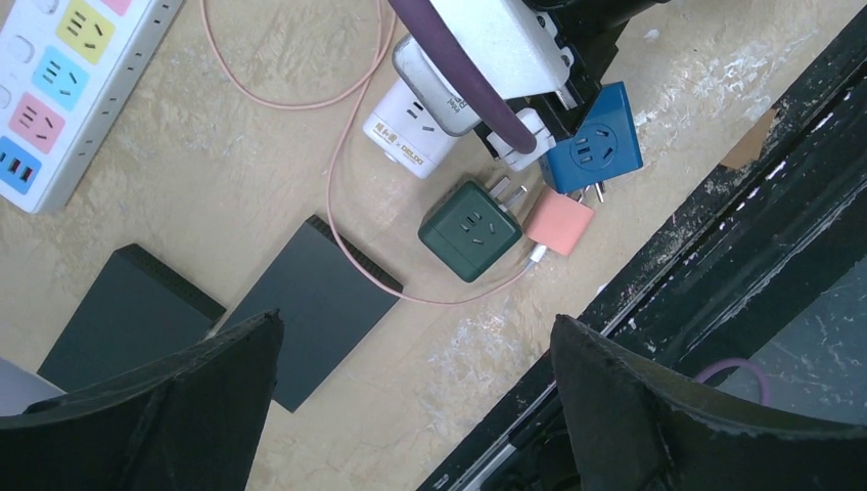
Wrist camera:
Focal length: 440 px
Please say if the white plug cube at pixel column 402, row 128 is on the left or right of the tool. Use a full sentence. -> In this image, the white plug cube at pixel column 402, row 128 sits on the gripper's left.
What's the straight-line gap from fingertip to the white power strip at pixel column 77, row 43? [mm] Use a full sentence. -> The Euclidean distance from the gripper fingertips to the white power strip at pixel column 77, row 43 is 349 mm.
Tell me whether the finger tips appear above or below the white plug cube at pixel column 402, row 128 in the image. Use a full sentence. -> In the image, the finger tips are below the white plug cube at pixel column 402, row 128.
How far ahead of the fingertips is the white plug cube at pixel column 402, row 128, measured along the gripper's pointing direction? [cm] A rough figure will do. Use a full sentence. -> For the fingertips to be even with the white plug cube at pixel column 402, row 128, the arm must advance 18 cm.
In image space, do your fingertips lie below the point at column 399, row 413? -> No.
